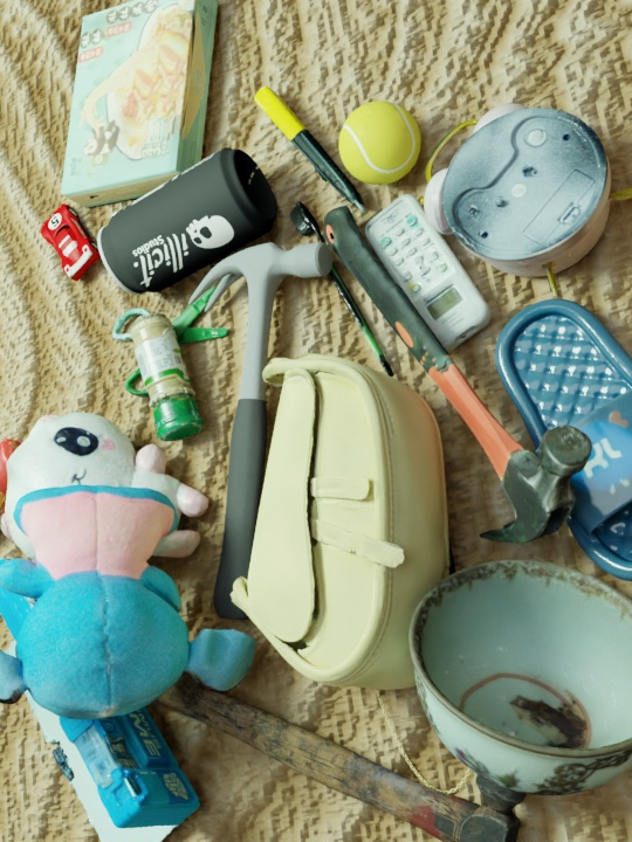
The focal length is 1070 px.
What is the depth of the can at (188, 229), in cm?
93.9
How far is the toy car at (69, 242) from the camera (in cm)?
105.0
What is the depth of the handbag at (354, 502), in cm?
76.8
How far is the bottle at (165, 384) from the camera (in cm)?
93.1
